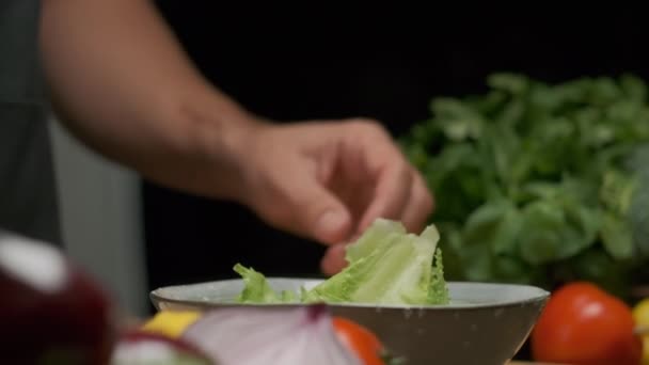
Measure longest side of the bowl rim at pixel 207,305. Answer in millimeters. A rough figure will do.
~220 mm
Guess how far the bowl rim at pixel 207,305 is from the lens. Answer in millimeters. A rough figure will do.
~889 mm
